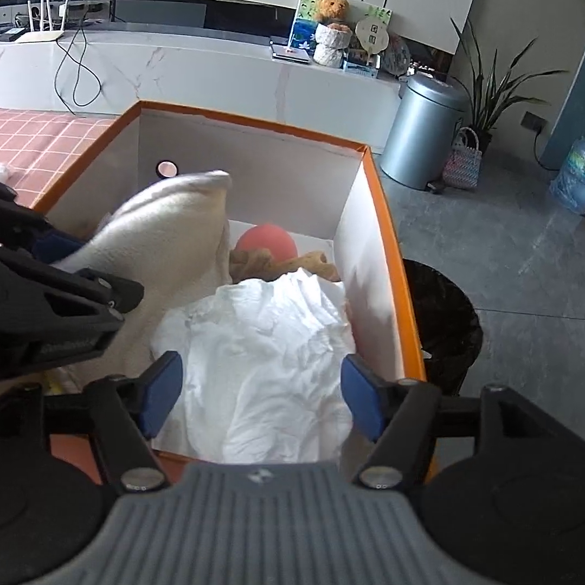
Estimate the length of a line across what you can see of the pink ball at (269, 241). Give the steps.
Physical span ≈ 4.4 cm
Edges: (243, 234), (296, 249)
Apparent span = √((296 - 243)² + (249 - 234)²) = 55 px
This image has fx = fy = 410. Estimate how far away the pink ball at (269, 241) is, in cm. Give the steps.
Depth = focal length · physical span / apparent span = 410 · 4.4 / 55 = 32.8 cm
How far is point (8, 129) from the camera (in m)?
0.51
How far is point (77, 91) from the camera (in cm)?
140.6
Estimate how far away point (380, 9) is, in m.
1.40
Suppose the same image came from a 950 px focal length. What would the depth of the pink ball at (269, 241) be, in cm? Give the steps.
Depth = focal length · physical span / apparent span = 950 · 4.4 / 55 = 76.0 cm
